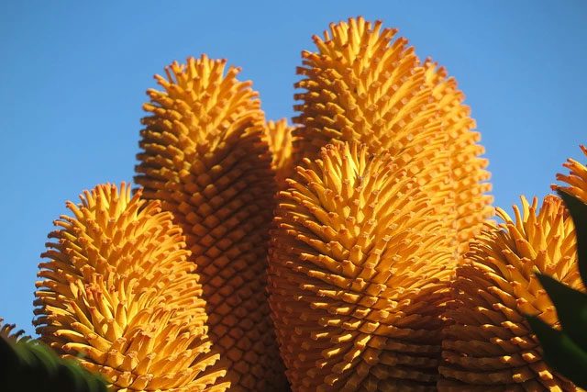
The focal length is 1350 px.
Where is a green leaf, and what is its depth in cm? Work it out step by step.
Position in the image: (580, 229)
Edges: (571, 195), (586, 285)
Size in pixels = √((586 - 571)² + (285 - 195)²) = 91 px
Actual size ≈ 9.5 cm
Depth = focal length · actual size / size in pixels = 1350 · 9.5 / 91 = 140.9 cm
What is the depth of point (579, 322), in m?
1.421
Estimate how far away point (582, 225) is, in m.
1.416
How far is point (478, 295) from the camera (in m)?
2.107
